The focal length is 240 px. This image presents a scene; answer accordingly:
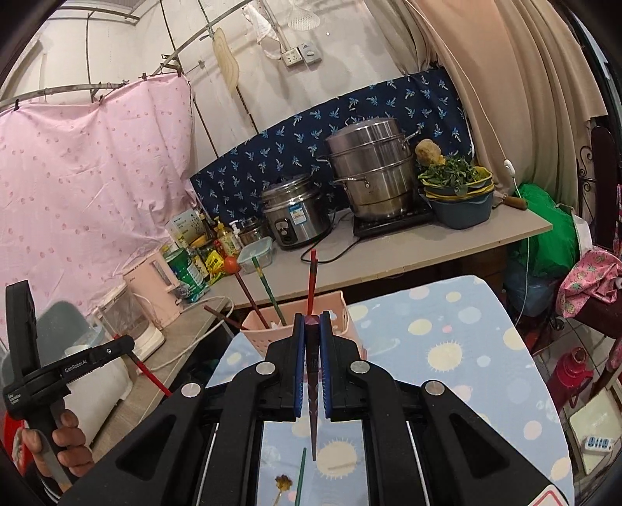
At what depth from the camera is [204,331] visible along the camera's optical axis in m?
0.633

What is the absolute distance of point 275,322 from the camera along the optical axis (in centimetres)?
44.8

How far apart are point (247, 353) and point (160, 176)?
0.977 meters

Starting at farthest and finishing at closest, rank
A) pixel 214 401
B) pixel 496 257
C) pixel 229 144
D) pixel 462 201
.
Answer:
pixel 229 144, pixel 496 257, pixel 462 201, pixel 214 401

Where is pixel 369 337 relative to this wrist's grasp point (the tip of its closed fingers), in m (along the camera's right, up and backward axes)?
(0.112, -0.116, -0.331)

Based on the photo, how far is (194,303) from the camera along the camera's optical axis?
799 millimetres

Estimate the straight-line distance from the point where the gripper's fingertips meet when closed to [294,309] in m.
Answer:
0.296

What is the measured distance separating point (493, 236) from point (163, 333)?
3.494ft

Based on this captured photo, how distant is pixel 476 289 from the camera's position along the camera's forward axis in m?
0.435

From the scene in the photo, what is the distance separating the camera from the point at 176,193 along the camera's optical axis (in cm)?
110.0

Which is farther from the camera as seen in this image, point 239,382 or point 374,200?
point 374,200

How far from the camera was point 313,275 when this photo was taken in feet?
1.237

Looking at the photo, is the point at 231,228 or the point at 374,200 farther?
the point at 231,228

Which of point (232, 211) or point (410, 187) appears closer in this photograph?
point (410, 187)

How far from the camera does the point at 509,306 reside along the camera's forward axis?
0.770m

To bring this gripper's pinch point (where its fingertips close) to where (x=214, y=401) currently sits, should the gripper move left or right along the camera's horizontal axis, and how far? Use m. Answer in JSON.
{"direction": "left", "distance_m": 0.033}

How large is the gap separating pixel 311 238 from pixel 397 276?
0.428 m

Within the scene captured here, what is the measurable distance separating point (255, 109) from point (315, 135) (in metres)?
0.396

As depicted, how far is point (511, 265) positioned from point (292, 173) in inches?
40.64

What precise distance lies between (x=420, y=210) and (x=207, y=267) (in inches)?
37.21

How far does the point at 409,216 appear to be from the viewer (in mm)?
723

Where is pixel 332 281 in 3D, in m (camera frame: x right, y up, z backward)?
(0.053, -0.053, -0.648)

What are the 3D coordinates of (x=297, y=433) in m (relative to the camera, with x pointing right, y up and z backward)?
(-0.025, -0.281, -0.321)

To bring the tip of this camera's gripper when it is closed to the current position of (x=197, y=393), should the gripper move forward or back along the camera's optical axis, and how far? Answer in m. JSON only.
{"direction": "back", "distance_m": 0.068}

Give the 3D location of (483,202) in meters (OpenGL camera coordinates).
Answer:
(0.475, 0.165, -0.534)

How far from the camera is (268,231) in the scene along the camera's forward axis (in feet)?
3.782

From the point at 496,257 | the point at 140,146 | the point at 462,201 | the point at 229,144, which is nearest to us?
the point at 462,201
